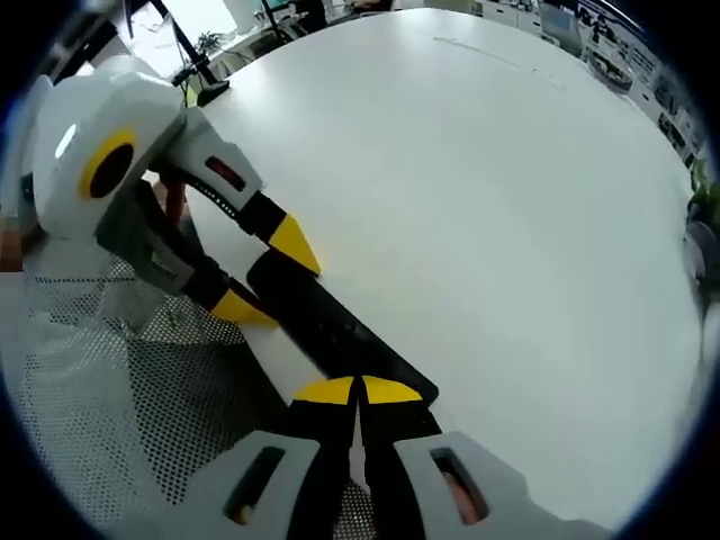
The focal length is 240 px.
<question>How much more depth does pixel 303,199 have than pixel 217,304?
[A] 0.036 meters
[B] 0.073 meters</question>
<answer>B</answer>
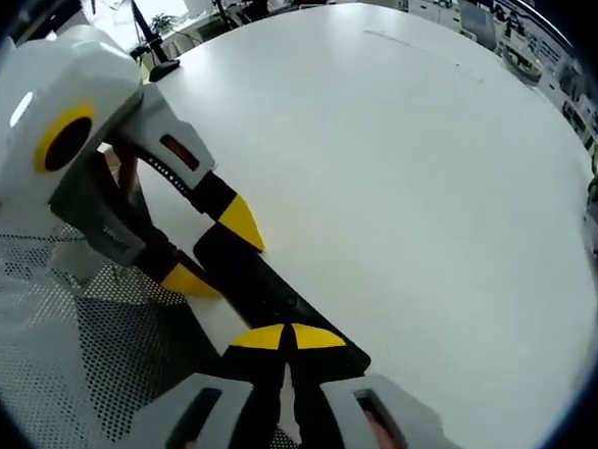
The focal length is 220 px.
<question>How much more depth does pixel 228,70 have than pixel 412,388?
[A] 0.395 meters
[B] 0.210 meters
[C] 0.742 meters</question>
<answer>B</answer>
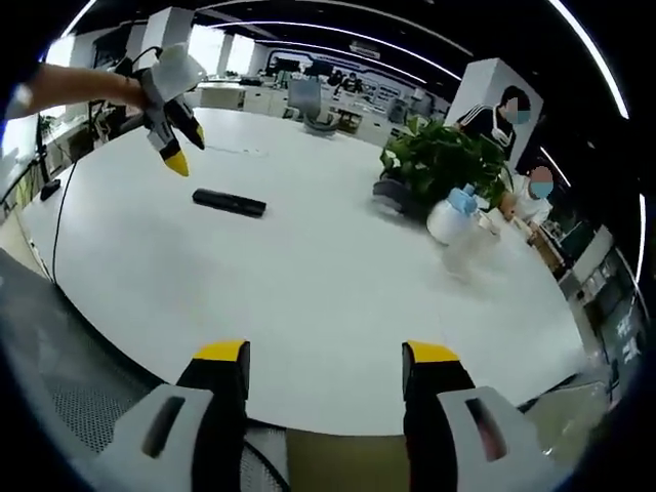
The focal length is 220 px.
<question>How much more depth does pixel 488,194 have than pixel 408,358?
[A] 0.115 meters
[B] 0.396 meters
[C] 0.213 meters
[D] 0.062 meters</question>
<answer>B</answer>
